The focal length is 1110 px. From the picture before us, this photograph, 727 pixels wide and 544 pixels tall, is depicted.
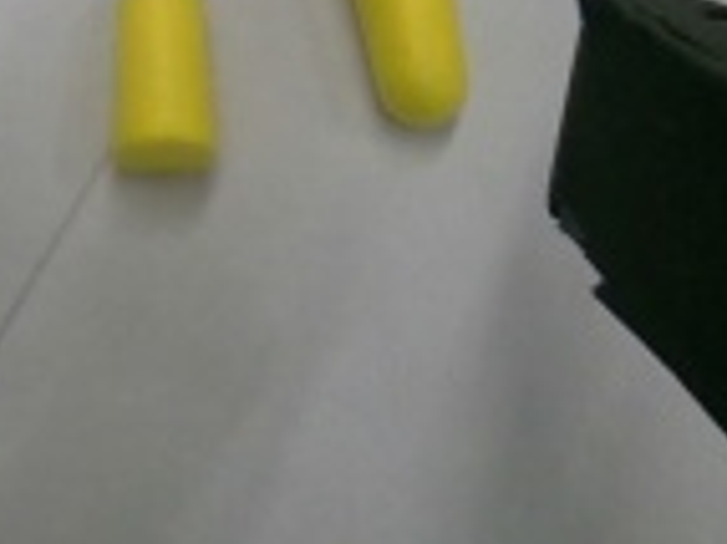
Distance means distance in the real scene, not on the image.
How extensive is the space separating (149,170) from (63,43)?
0.020 meters

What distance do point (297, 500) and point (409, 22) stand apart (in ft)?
0.187

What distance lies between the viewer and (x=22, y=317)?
0.125 metres

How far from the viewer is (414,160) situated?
0.466 feet

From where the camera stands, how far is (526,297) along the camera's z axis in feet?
0.466

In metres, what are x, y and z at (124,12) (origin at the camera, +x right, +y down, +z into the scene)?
(-0.028, -0.031, 0.128)

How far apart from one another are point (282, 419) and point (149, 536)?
0.020m

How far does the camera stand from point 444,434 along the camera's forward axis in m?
0.136

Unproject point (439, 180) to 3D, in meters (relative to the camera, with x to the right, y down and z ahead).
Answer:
(0.009, -0.012, 0.142)

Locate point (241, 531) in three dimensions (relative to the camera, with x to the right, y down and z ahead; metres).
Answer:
(-0.014, 0.029, 0.127)

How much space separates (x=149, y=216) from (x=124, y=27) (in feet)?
0.075

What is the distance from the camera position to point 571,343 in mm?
142

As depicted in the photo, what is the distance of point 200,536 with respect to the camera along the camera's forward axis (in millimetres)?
126

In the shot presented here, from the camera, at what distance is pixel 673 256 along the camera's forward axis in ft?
0.325

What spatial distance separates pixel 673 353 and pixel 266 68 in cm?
6.3

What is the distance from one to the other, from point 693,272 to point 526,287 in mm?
46

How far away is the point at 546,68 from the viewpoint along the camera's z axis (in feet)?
0.490

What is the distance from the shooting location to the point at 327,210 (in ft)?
0.452
